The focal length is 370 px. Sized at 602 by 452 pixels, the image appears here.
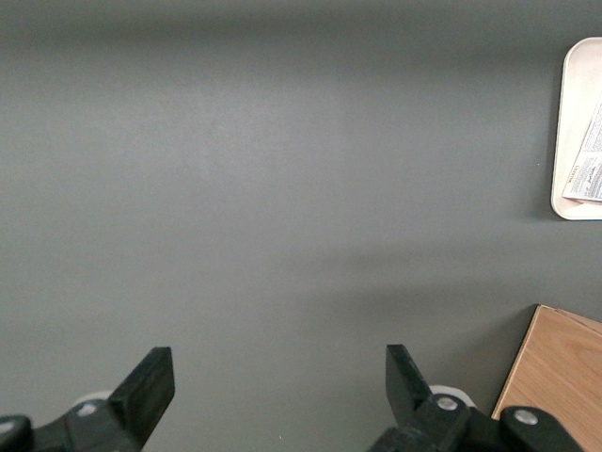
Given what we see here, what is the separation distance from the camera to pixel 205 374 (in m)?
0.616

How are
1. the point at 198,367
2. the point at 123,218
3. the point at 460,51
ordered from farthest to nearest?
the point at 198,367 > the point at 123,218 > the point at 460,51

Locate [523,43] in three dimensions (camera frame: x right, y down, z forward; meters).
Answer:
(0.318, -0.271, 0.525)

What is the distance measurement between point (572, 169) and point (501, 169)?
104mm

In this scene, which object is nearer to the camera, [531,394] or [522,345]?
[531,394]

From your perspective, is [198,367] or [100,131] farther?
[198,367]

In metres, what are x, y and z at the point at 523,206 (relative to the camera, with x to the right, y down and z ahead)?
(0.342, -0.038, 0.565)

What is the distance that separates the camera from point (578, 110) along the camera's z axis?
537 millimetres

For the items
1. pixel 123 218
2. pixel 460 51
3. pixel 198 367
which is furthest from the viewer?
pixel 198 367

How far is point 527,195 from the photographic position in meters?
0.562

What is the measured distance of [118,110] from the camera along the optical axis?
54.2cm

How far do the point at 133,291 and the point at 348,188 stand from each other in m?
0.384

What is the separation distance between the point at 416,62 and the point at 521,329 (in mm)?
456

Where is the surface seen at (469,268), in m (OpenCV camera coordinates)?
(0.266, 0.061, 0.581)

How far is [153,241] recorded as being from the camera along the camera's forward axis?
22.70 inches

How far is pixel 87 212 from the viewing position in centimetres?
56.8

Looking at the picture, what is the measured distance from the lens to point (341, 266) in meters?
0.583

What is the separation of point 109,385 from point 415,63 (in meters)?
0.729

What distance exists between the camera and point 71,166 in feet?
1.824

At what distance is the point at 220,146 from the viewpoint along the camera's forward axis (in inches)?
21.72

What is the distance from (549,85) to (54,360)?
898 mm

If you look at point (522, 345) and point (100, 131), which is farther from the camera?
point (522, 345)

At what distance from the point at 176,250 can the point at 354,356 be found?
1.113 feet
